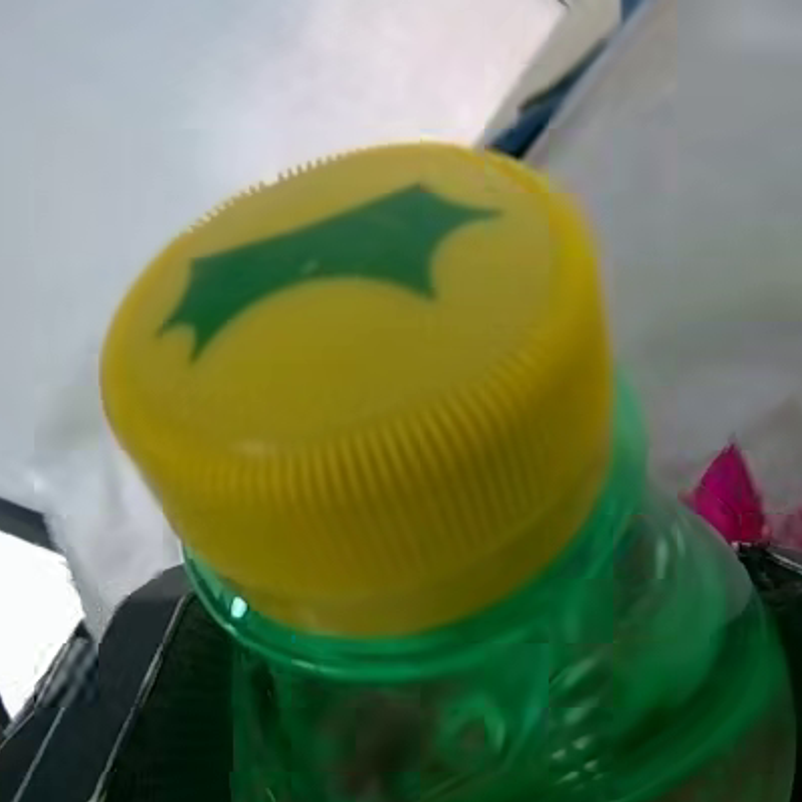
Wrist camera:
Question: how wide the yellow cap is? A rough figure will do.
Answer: 4cm

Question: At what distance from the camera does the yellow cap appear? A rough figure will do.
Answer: 6cm

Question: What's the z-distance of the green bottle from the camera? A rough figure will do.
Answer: 7cm

